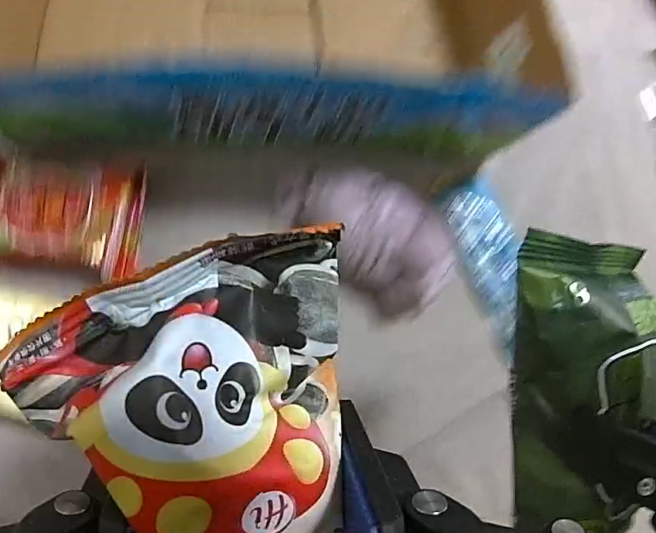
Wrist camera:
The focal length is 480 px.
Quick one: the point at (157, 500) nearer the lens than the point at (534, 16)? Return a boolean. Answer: true
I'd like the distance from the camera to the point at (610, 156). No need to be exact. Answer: 379 millimeters
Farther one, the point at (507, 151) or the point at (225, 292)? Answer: the point at (507, 151)
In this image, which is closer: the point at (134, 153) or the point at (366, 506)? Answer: the point at (366, 506)
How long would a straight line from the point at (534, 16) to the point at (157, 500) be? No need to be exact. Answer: 297 millimeters
